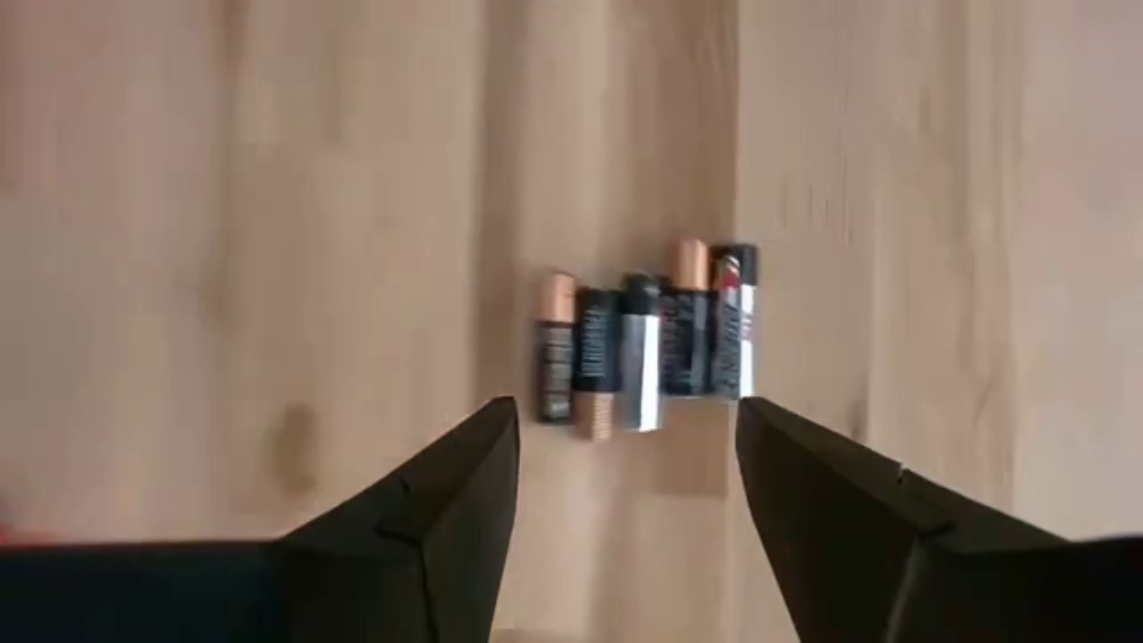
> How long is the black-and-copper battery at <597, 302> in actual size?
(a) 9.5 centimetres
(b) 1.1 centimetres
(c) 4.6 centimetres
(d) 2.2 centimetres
(c)
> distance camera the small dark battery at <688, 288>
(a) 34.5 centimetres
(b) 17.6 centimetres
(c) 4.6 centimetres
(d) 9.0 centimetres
(b)
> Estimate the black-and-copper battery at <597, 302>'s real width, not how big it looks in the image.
1.4 centimetres
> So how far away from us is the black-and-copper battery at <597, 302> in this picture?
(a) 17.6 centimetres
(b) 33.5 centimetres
(a)
